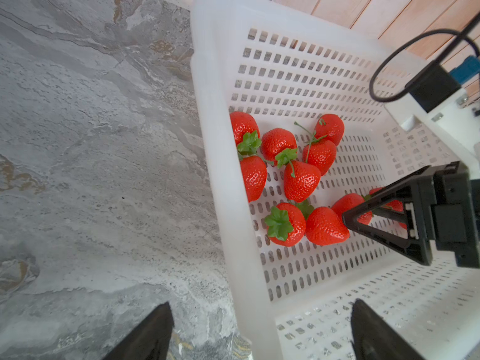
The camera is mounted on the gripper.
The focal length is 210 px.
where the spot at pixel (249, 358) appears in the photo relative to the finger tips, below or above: below
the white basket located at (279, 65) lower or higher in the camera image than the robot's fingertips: higher
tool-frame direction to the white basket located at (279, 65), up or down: up
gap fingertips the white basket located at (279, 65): 7.3 inches
